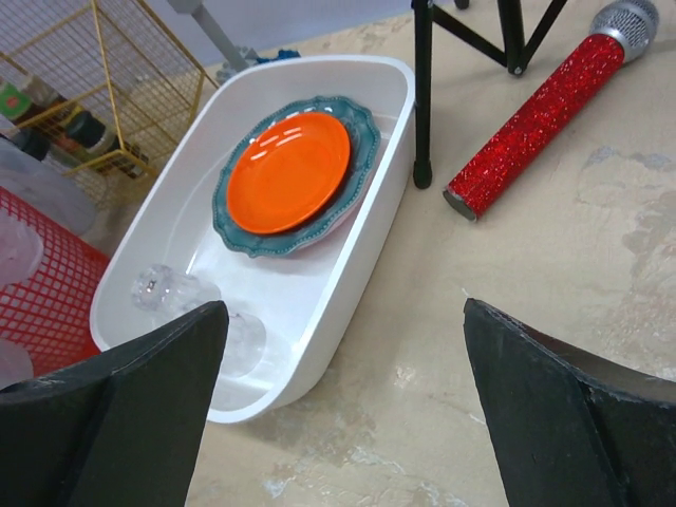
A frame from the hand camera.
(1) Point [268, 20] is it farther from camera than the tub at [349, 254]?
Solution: yes
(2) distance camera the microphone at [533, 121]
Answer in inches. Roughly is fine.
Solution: approx. 13 in
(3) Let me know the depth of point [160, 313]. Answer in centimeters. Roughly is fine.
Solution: approx. 41 cm
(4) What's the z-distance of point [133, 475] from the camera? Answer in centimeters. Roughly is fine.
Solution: approx. 9 cm
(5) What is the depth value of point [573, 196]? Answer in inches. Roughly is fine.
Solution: approx. 13 in
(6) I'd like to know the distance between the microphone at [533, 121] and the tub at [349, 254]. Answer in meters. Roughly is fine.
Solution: approx. 0.19 m
